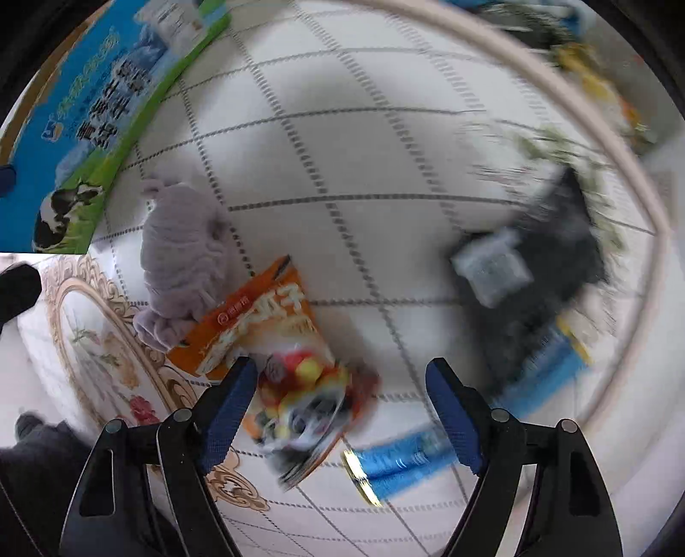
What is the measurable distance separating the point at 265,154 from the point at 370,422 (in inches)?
6.53

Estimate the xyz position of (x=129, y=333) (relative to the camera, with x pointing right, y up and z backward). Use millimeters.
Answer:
(-160, -32, -150)

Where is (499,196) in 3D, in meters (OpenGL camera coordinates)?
(0.089, 0.053, -0.122)

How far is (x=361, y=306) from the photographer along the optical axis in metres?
0.135

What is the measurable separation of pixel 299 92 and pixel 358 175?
68 millimetres

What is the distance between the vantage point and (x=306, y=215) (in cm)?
13.2

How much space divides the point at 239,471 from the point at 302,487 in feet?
0.163

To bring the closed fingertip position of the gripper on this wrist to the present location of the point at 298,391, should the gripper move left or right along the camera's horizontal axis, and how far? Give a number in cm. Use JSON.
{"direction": "left", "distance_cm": 2.2}

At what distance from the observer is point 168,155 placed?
135 millimetres

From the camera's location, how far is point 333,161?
0.421 feet

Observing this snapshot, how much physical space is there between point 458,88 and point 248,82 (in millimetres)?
135

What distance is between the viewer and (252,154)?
5.16 inches

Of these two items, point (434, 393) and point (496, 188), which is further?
point (496, 188)

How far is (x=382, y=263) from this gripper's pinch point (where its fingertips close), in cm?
5.4

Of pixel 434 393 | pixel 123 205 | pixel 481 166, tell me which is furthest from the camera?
pixel 123 205

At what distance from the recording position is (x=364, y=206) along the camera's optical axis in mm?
130

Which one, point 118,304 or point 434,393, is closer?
point 434,393

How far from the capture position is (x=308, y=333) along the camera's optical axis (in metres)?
0.128

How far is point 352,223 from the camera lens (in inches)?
5.15

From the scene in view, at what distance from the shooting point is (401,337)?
0.135 meters

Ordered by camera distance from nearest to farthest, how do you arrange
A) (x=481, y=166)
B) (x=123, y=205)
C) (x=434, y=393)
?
(x=434, y=393)
(x=481, y=166)
(x=123, y=205)

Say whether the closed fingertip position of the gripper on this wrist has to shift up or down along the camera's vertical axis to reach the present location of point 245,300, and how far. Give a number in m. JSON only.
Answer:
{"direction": "up", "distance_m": 0.032}

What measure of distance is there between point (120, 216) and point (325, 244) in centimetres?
16.3

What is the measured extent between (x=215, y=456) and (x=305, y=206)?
119 millimetres

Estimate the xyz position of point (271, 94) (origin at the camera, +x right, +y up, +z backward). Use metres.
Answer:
(-0.043, 0.121, -0.126)

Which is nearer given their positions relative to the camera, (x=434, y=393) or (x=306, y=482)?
(x=434, y=393)

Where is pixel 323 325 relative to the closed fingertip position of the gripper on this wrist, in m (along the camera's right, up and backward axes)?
(-0.010, 0.018, -0.008)
